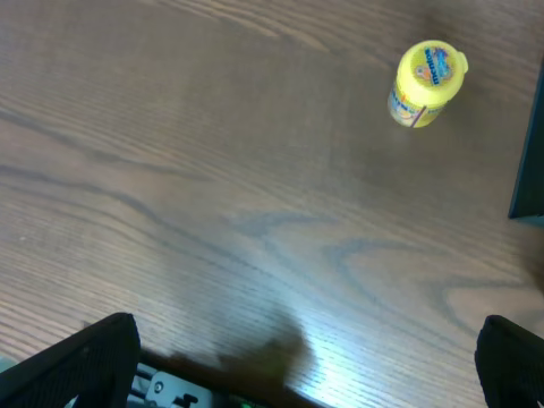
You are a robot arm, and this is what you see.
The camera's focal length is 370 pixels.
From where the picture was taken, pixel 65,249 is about 442 millimeters away.
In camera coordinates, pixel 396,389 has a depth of 367 millimeters.
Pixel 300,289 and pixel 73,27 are 419 millimeters apart.
